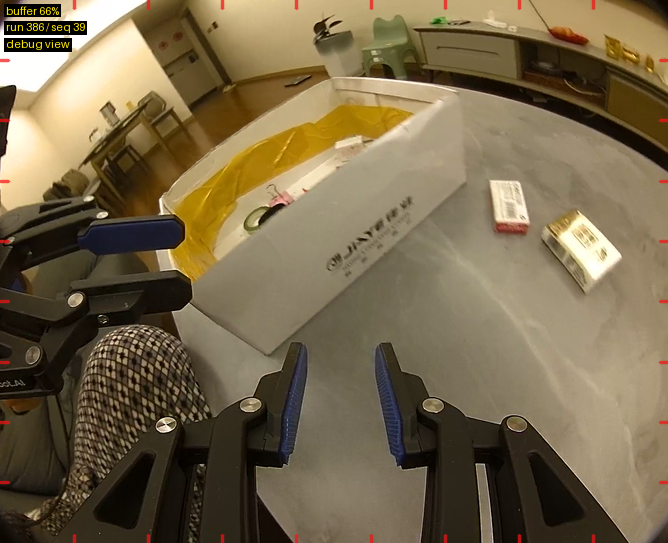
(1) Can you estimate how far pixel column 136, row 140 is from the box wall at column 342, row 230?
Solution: Measured point to point, the box wall at column 342, row 230 and pixel column 136, row 140 are 4.616 m apart.
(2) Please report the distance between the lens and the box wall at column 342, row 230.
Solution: The depth of the box wall at column 342, row 230 is 0.223 m.
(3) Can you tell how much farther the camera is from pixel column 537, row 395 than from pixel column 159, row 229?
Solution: Relative to pixel column 159, row 229, pixel column 537, row 395 is further back by 0.052 m.
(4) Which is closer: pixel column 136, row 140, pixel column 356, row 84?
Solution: Looking at pixel column 136, row 140 and pixel column 356, row 84, the camera sits closer to pixel column 356, row 84.
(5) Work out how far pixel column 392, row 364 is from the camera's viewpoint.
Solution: The photo places pixel column 392, row 364 at a depth of 0.093 m.
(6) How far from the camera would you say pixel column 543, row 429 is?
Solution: Looking through the camera, pixel column 543, row 429 is about 0.143 m away.
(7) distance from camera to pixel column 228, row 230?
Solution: The distance between the lens and pixel column 228, row 230 is 0.393 m.
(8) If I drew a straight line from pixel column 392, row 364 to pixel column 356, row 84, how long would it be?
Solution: Straight-line distance, pixel column 392, row 364 to pixel column 356, row 84: 0.378 m.
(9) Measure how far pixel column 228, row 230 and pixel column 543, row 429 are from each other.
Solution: A string stretched from pixel column 228, row 230 to pixel column 543, row 429 would measure 0.435 m.
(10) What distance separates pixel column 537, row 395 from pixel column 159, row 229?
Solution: In the real scene, pixel column 537, row 395 and pixel column 159, row 229 are separated by 0.264 m, point to point.
